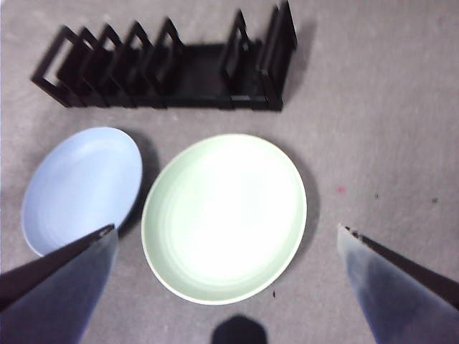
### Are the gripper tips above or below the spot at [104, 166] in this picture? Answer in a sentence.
The gripper tips appear below the spot at [104, 166] in the picture.

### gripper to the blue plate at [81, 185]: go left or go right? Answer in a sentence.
With respect to the fingers, the blue plate at [81, 185] is located on the left.

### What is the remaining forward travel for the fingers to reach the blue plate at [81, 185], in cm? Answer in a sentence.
The gripper's remaining advance to be level with the blue plate at [81, 185] is 33.1 centimetres.

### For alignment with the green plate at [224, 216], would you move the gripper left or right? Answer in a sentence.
Measured against the claw, the green plate at [224, 216] lies left.

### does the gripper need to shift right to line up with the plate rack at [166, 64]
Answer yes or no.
No

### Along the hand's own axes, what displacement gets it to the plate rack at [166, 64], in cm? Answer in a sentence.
Move the gripper 10.8 centimetres left, 4.4 centimetres up and 42.1 centimetres forward.

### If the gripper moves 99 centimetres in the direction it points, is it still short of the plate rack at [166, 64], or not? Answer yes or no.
No

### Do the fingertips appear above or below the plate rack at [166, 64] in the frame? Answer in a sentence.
In the frame, the fingertips are below the plate rack at [166, 64].

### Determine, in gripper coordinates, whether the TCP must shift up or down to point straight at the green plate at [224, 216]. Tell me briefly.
It's down.

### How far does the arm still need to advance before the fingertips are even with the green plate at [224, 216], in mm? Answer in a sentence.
The approach depth from the fingertips to the green plate at [224, 216] is about 227 millimetres.

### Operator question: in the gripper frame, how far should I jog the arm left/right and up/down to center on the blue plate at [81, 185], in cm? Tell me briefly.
Move the gripper 22.9 centimetres left and 12.4 centimetres down.

